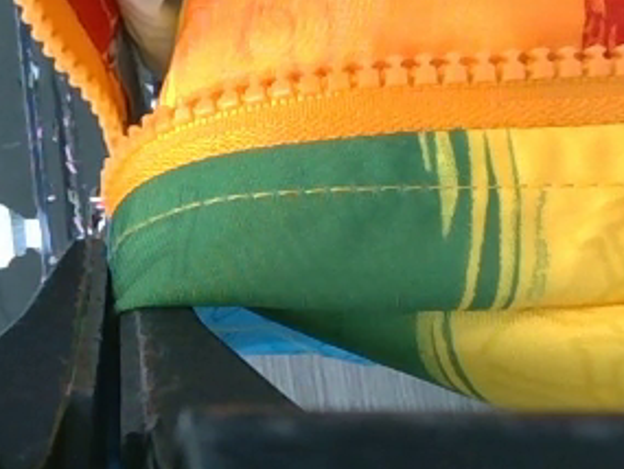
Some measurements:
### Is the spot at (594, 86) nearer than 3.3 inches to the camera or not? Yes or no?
no

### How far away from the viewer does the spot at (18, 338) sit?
4.0 inches

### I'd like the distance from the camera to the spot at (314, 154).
4.5 inches

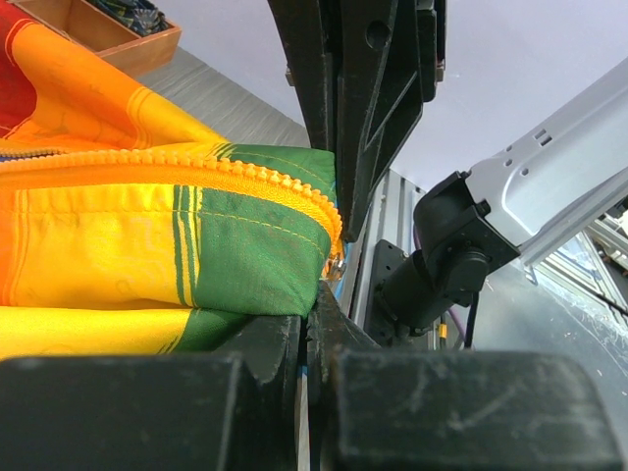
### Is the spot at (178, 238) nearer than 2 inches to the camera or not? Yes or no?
no

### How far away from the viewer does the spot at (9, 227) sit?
4.3 inches

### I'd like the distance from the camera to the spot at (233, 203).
4.2 inches

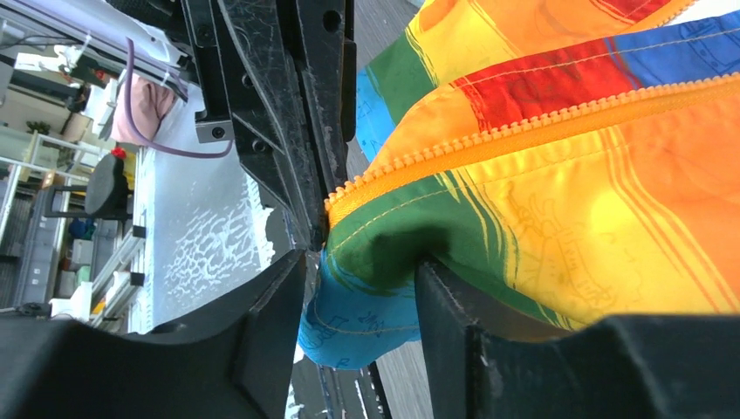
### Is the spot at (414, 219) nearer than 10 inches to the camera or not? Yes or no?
yes

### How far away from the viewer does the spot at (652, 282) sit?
5.1 inches

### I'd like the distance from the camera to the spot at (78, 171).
140.7 inches

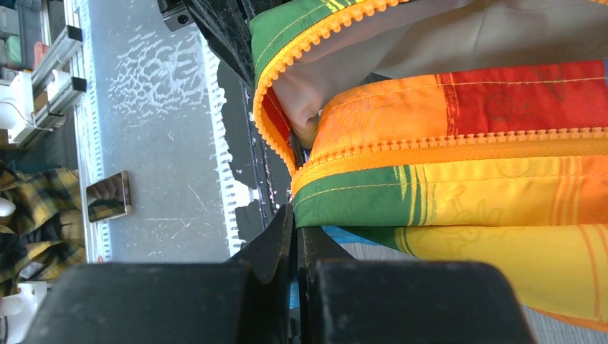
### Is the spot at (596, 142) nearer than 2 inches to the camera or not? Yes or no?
no

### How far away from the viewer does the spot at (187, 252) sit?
17.7 inches

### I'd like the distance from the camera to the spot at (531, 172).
4.2 inches

